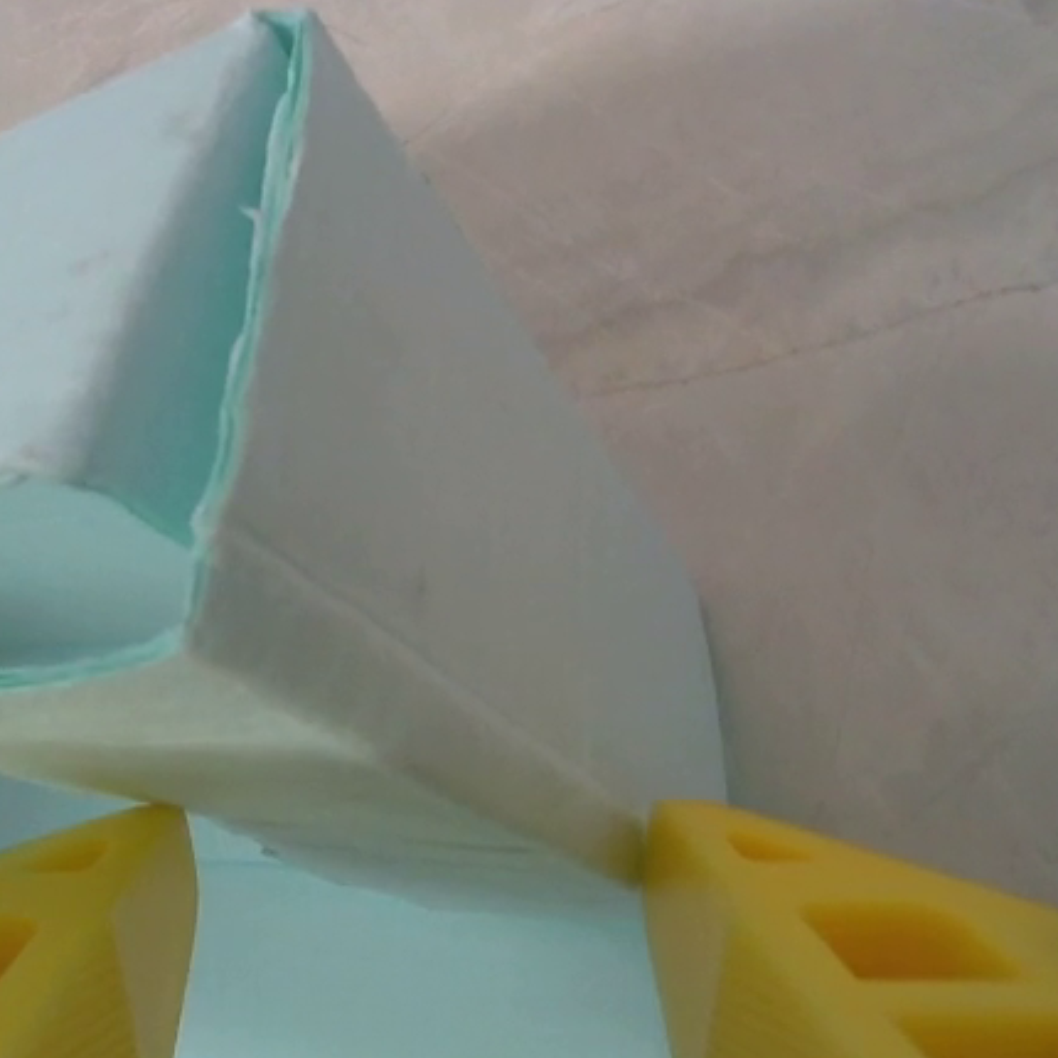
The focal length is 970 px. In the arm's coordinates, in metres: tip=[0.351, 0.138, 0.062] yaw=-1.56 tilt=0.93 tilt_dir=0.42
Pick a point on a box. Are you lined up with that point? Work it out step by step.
Box: pixel (412, 535)
Going straight down, the gripper lands at: (415, 852)
Gap right in the picture ≈ 0.016 m
Gap up in the picture ≈ 0.021 m
Picture right, in the arm's axes = (cos(yaw), sin(yaw)) = (cos(-1.56), sin(-1.56)) = (0.011, -1.000)
Picture up, in the arm's axes = (-sin(yaw), cos(yaw)) = (1.000, 0.011)
Move = gap right * picture right + gap up * picture up = 0.016 * (0.011, -1.000) + 0.021 * (1.000, 0.011) = (0.021, -0.016) m
Goal = tip + move = (0.351, 0.138) + (0.021, -0.016) = (0.372, 0.122) m
Length of the move = sqrt(0.021^2 + (-0.016)^2) = 0.026 m
Lined up (within 0.02 m)? 0.026 >= 0.02, so no
